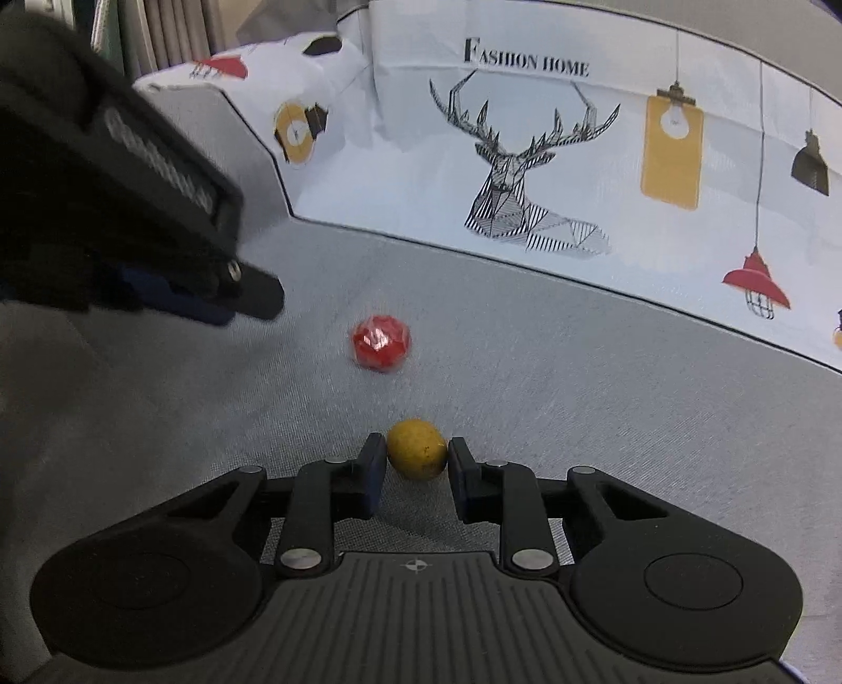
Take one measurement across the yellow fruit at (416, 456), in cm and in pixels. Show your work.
Physical size ≈ 2.3 cm
Opposite edges: (416, 419), (416, 480)
Size in pixels = 480 - 419 = 61 px
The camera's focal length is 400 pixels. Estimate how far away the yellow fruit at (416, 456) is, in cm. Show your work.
Depth = focal length · physical size / size in pixels = 400 · 2.3 / 61 = 15.1 cm
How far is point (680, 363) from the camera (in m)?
0.21
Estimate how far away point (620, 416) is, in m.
0.19
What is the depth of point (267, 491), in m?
0.09
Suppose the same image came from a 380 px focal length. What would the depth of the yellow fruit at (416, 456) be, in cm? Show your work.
Depth = focal length · physical size / size in pixels = 380 · 2.3 / 61 = 14.3 cm
